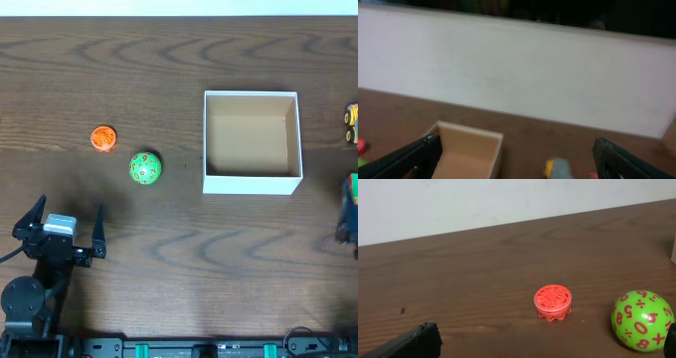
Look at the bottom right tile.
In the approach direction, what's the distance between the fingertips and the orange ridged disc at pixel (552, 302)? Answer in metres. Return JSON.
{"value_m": 0.184}
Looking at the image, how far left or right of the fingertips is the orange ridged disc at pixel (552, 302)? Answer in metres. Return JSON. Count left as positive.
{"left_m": -0.006}
